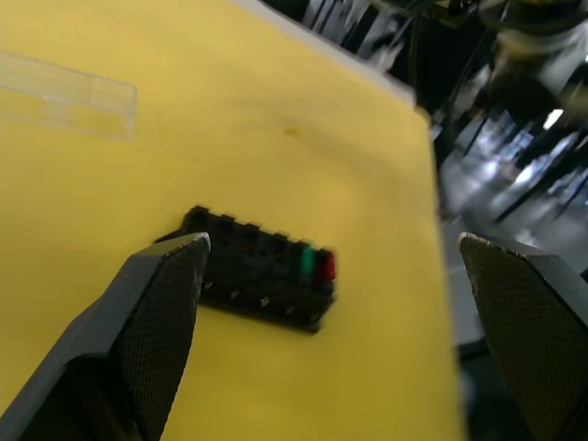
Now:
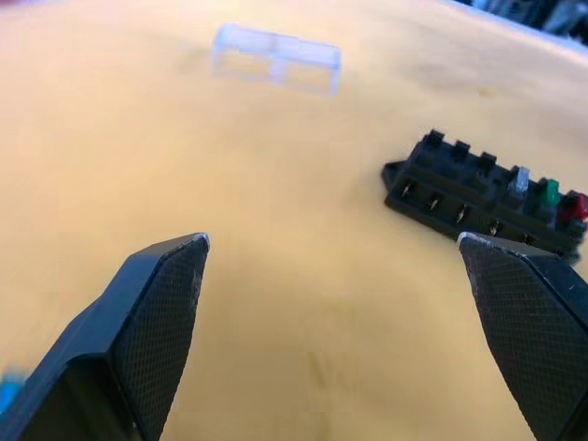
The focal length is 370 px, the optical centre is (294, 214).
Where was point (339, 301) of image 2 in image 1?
hidden
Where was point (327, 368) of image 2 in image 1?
out of view
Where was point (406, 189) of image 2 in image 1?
hidden
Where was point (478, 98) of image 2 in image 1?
[286, 143]
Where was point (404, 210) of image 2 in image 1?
hidden
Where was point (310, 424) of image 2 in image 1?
out of view
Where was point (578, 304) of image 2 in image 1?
on the gripper
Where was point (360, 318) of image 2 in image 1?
out of view
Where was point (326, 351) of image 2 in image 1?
out of view
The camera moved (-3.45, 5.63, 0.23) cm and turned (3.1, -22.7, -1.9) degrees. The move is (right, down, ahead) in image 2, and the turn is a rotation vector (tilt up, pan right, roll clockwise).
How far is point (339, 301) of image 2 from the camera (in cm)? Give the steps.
Same point in image 1: hidden, so can't triangulate
Estimated depth ≈ 14.3 cm
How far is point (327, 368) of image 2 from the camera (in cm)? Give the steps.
Same point in image 1: out of view, so can't triangulate
Estimated depth ≈ 12.5 cm
